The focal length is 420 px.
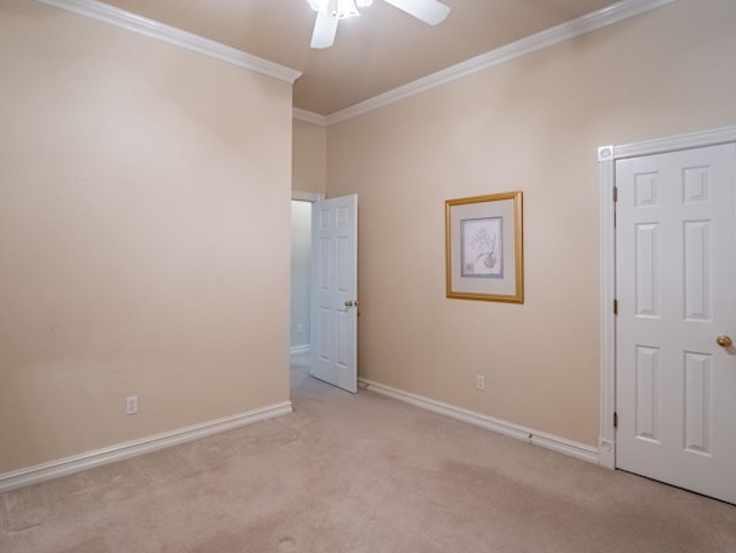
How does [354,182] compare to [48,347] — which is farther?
[354,182]

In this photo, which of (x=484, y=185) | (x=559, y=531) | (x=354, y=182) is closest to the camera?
(x=559, y=531)

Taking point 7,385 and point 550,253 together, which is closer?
point 7,385

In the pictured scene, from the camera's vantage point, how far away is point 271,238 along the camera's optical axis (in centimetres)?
352

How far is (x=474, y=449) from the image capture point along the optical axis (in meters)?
3.05

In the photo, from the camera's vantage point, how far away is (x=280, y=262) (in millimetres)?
3581

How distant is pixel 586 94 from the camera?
286cm

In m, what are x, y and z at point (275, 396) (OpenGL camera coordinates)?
(-0.79, -1.01, -3.59)

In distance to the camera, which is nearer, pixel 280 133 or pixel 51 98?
pixel 51 98

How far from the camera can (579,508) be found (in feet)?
7.74

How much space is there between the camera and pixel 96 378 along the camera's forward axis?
2.66m

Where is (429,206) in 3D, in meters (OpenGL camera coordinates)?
(0.54, 0.62, -3.79)

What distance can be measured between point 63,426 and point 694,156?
404 centimetres

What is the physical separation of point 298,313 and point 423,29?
4.18 metres

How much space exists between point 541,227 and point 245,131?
2.39 m

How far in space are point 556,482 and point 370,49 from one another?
320cm

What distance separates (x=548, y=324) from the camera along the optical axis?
3.09 m

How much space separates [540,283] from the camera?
3124 mm

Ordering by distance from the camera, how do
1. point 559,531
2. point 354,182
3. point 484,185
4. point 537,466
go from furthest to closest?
point 354,182 → point 484,185 → point 537,466 → point 559,531

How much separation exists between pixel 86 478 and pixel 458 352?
108 inches

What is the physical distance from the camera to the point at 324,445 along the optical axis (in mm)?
3038

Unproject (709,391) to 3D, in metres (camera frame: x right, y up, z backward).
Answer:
(1.89, -0.63, -2.47)

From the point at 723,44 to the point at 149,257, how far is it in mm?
3671
